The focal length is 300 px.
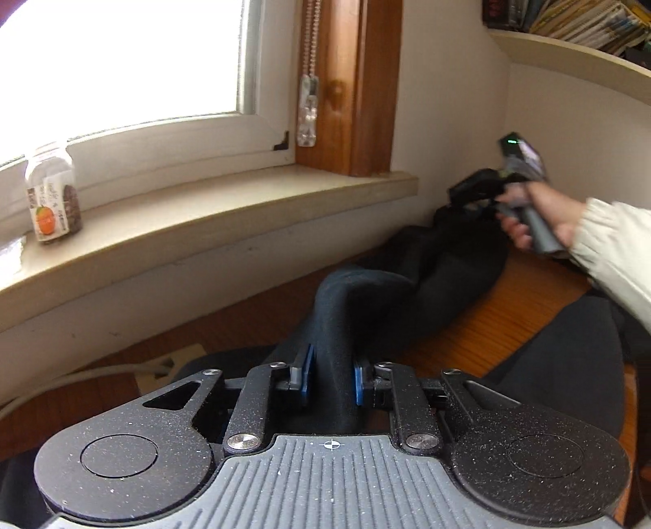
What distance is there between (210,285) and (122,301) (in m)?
0.090

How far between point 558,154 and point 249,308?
0.894m

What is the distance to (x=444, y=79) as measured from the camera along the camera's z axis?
42.4 centimetres

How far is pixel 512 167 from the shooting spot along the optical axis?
1.075 ft

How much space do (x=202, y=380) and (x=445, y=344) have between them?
0.242 m

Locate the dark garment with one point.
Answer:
(407, 293)

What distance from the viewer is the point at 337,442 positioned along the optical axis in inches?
2.36

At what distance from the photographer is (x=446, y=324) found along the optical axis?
11.51 inches

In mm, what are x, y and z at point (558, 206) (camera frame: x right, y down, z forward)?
(269, -80, 283)

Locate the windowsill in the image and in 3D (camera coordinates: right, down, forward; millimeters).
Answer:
(227,211), at (-81, -48, 224)

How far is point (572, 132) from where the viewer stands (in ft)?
1.914

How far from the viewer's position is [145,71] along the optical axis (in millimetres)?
231

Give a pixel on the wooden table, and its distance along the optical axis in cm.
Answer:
(508, 309), 32.8 cm

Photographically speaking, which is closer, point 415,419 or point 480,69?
point 415,419

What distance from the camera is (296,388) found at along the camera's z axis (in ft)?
0.303

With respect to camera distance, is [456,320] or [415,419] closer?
[415,419]

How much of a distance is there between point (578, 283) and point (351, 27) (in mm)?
533

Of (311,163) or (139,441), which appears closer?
(139,441)

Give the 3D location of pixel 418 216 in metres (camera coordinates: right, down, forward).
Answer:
(0.152, -0.102, 0.519)

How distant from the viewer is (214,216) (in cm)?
21.6
